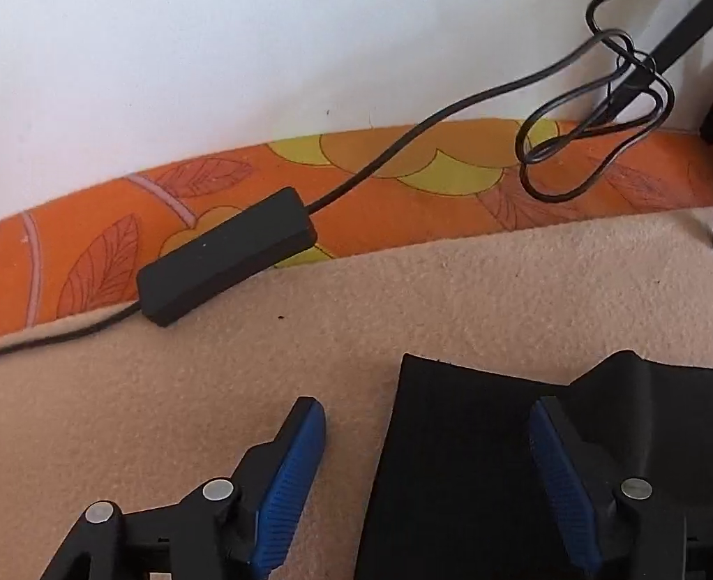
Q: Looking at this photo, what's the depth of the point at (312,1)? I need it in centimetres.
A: approximately 15.6 centimetres
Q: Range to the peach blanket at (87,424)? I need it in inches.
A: approximately 5.0 inches
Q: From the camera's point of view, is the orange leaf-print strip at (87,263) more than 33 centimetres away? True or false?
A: false
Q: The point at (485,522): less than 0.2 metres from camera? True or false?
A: true
